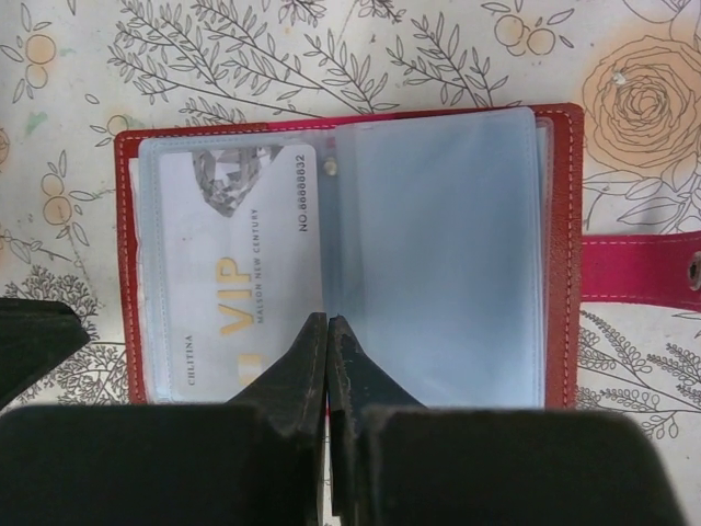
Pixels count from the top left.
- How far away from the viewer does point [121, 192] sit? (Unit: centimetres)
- 17.0 centimetres
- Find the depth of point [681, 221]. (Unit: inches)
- 5.9 inches
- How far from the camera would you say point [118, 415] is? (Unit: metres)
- 0.033 metres
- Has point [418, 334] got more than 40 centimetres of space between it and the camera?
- No
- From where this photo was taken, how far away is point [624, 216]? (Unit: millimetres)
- 153 millimetres
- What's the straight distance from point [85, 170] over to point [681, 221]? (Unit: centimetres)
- 20.7 centimetres
